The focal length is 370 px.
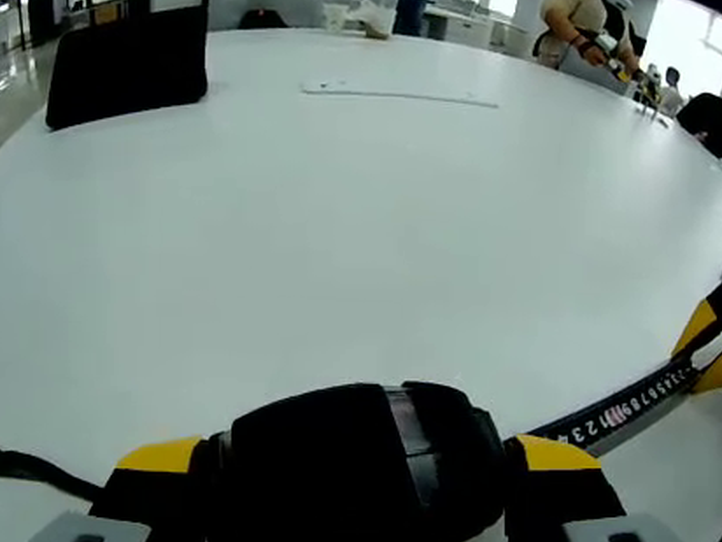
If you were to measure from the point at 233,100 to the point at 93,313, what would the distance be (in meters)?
0.332

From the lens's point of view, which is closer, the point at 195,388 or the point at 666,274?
the point at 195,388

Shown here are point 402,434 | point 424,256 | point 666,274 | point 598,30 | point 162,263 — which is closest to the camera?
point 402,434

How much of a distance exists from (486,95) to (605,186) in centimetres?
27.7

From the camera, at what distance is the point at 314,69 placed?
538 millimetres

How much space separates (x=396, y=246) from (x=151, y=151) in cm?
25.4

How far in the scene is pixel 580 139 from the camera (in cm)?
50.3

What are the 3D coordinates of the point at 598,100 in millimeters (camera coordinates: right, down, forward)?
(681, -491, 828)

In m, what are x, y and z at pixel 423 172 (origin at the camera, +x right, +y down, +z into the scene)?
(0.056, -0.088, 0.322)

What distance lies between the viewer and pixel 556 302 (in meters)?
0.227

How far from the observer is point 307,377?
17.1 cm

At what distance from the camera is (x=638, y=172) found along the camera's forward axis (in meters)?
0.462

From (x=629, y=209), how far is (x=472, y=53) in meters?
0.770

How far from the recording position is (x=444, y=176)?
0.323 m

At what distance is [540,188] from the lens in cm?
34.1

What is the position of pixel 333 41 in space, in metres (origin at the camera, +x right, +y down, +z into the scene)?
(-0.065, -0.532, 0.743)

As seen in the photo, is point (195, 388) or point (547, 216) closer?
point (195, 388)

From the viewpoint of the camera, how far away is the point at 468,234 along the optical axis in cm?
26.6

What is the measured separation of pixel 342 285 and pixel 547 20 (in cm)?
145.2

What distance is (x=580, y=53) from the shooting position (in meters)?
1.032

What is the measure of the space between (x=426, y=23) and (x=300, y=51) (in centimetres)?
284.1

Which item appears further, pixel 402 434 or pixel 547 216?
pixel 547 216

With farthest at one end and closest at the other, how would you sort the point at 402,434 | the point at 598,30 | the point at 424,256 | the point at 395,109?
the point at 598,30 > the point at 395,109 > the point at 424,256 > the point at 402,434
